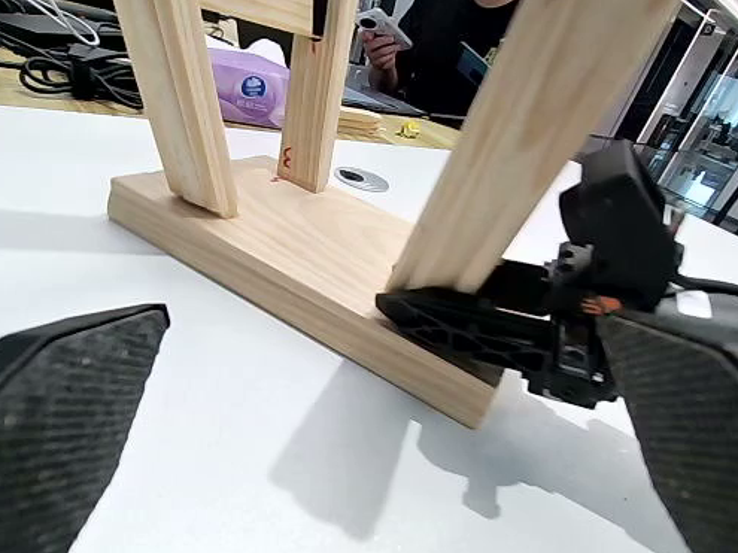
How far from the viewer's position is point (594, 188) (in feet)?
0.525

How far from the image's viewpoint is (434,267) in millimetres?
199

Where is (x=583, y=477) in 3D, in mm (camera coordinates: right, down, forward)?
(96, 90, 192)

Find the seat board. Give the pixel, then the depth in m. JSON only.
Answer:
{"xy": [282, 251], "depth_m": 0.251}

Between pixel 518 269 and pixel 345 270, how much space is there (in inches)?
3.72

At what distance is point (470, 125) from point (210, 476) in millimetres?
149

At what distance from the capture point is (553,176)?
15.9 cm

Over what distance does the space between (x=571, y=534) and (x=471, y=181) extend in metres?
0.140

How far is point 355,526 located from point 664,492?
10.6 centimetres

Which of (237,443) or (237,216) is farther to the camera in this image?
(237,216)

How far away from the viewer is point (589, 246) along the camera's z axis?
0.185m

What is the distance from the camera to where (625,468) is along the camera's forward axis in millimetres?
204

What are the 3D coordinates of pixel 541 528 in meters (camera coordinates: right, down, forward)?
(0.066, 0.096, 0.163)

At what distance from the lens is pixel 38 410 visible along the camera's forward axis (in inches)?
2.40

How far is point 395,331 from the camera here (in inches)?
8.31

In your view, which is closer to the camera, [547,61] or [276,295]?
[547,61]

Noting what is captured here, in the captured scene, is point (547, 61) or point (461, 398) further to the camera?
point (461, 398)

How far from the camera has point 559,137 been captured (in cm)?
15.1
